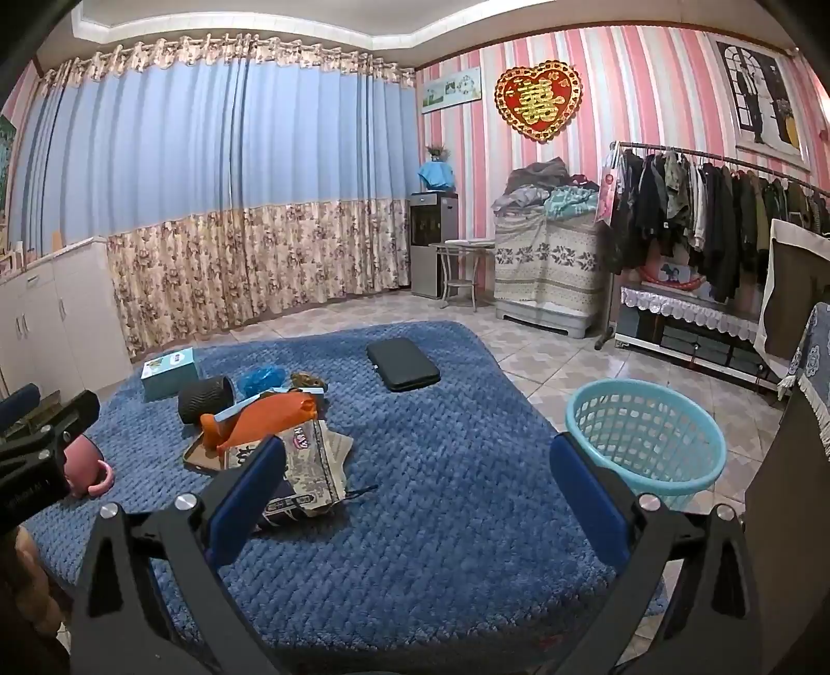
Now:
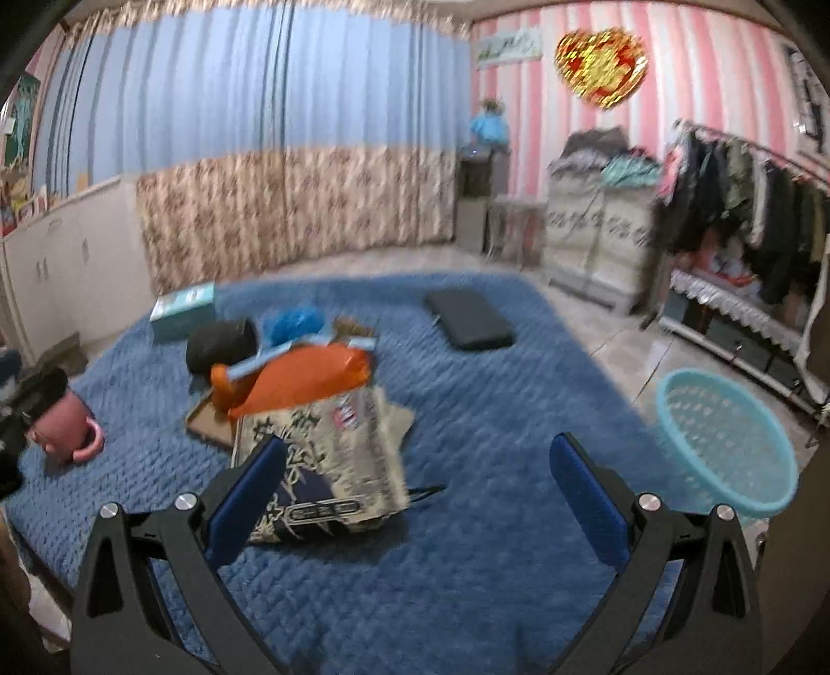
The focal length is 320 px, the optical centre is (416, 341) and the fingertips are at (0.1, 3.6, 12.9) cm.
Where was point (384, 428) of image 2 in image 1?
[328, 447]
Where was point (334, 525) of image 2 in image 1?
[296, 512]
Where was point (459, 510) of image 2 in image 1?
[389, 503]
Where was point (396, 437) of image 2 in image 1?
[341, 456]
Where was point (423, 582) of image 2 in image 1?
[363, 553]
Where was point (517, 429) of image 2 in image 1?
[437, 444]
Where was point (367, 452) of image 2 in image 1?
[316, 462]
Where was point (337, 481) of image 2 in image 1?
[297, 482]
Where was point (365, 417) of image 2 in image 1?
[313, 440]
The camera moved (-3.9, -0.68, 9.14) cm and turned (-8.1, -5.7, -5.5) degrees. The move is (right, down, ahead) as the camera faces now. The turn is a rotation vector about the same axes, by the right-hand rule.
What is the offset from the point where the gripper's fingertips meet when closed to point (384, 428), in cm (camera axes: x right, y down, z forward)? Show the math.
Match in image 1: (328, 447)
Lens distortion: too large to triangulate
Depth ~ 20.8 cm
Right of the camera = (x - centre x) * depth / focal length = (384 - 416) * 20.8 / 320 = -2.1 cm
Down from the camera = (y - centre y) * depth / focal length = (428 - 341) * 20.8 / 320 = 5.7 cm
From the fingertips = (right, down, depth) - fingertips = (-2.1, 5.7, 20.8) - (0.1, 3.6, 12.9) = (-2.2, 2.1, 7.9) cm
If I closed now, would that point be between the fingertips? no
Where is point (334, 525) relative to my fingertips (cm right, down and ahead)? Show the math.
Match in image 1: (296, 512)
Lens distortion: too large to triangulate
Depth ~ 16.5 cm
Right of the camera ~ -5.0 cm
Down from the camera ~ 11.1 cm
From the fingertips = (right, down, depth) - fingertips = (-5.0, 11.1, 16.5) - (0.1, 3.6, 12.9) = (-5.1, 7.5, 3.6) cm
If I closed now, would that point be between the fingertips? no
